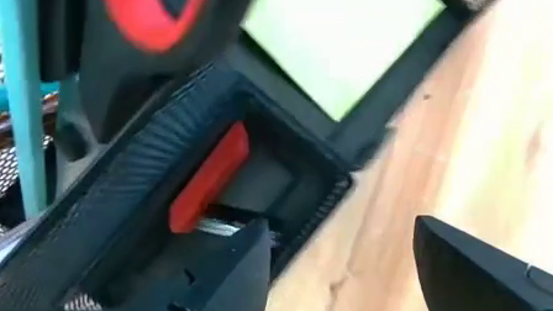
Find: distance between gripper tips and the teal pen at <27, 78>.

approx. 8.7 cm

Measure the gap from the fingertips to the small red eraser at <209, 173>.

approx. 7.5 cm

